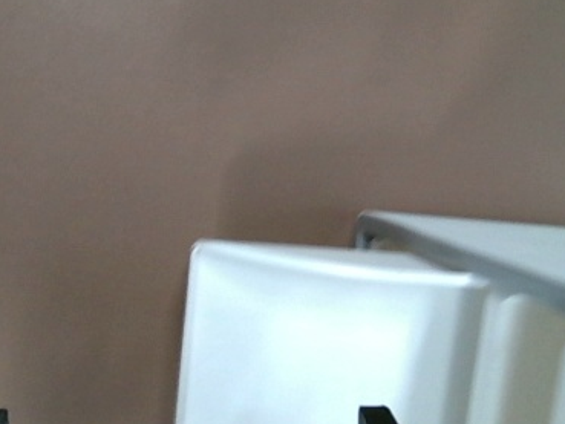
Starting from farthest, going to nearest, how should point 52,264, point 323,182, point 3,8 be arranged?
1. point 323,182
2. point 52,264
3. point 3,8

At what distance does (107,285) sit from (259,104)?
0.151m

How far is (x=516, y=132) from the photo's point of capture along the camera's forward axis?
432 mm

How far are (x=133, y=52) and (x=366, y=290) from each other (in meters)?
0.197

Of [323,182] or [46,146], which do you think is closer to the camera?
[46,146]

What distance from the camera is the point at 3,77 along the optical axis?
33.6cm

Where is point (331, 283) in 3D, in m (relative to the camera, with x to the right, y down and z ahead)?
(0.026, 0.039, 0.329)

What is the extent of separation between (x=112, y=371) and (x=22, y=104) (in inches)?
7.08

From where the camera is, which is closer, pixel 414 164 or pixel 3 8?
pixel 3 8

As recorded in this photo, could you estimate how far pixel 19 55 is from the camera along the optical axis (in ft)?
1.103

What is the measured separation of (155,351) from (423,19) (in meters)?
0.283

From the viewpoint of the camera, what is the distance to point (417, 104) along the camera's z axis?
408mm

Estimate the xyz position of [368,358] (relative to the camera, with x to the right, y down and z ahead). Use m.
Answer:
(0.048, 0.084, 0.344)

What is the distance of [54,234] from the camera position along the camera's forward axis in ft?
1.176

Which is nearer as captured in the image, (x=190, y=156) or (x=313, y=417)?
(x=313, y=417)

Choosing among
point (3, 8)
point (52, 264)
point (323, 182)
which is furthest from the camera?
point (323, 182)

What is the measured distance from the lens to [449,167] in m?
0.422

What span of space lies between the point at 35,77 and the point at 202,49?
103 millimetres

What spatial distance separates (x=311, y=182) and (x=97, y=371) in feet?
0.616

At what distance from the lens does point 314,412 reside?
34.1 cm

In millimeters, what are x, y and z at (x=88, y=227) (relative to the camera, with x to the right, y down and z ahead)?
(-122, 10, 363)

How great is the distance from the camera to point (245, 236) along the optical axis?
39.2cm

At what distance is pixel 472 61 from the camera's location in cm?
41.4
